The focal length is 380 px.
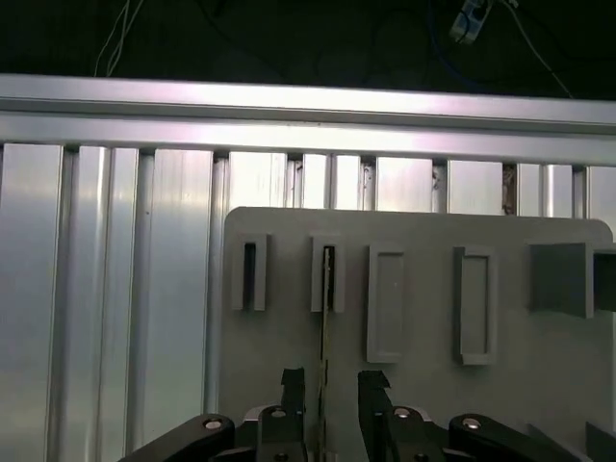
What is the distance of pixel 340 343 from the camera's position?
0.195 metres

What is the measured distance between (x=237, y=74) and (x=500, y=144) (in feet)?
3.188

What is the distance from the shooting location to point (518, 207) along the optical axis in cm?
20.9

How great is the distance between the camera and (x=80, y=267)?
0.656ft

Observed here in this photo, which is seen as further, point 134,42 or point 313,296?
point 134,42

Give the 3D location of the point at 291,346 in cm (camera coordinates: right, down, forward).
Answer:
(-0.8, 5.6, 19.4)

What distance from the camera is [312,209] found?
0.649 ft

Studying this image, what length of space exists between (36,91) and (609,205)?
320 mm

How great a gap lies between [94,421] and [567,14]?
1444 millimetres

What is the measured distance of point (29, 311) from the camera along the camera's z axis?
19.7 centimetres

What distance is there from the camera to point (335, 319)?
0.640 feet

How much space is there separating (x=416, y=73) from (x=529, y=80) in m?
0.330

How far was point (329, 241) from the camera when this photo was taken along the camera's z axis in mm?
177

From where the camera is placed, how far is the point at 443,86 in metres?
1.066

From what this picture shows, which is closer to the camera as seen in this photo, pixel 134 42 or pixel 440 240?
pixel 440 240

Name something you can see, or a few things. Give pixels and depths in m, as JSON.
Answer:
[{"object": "slotted post", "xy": [317, 278], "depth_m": 0.177}, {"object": "grey fixture plate", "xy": [423, 226], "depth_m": 0.199}]

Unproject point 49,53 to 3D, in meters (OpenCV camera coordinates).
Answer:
(-0.707, -0.505, 1.038)

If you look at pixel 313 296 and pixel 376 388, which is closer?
pixel 376 388
